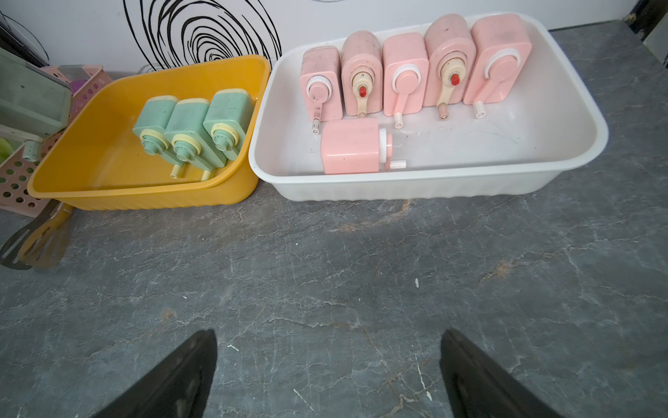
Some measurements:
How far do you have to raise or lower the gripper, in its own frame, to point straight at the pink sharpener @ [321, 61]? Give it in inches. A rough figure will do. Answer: up: 4 inches
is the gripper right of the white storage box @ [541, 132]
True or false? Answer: false
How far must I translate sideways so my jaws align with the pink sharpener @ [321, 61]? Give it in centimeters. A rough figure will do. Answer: left: 1 centimeter
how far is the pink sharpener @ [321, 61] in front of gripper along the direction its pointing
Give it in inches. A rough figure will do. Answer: around 12 inches
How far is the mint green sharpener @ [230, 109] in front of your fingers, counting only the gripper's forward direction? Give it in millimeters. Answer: around 271 millimeters
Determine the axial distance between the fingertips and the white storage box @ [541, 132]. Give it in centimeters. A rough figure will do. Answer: around 22 centimeters
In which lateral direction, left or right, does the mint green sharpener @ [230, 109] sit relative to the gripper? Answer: left
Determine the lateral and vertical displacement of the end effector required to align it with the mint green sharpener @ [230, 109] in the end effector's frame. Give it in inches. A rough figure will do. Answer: left: 5 inches, up: 2 inches
